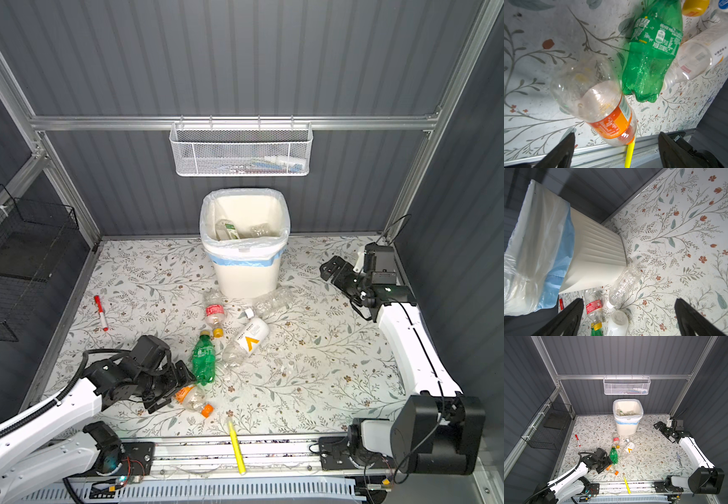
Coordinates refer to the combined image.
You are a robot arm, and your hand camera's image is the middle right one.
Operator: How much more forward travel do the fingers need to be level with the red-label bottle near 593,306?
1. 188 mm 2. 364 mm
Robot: 1
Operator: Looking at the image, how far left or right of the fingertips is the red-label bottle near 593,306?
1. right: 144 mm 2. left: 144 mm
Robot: 2
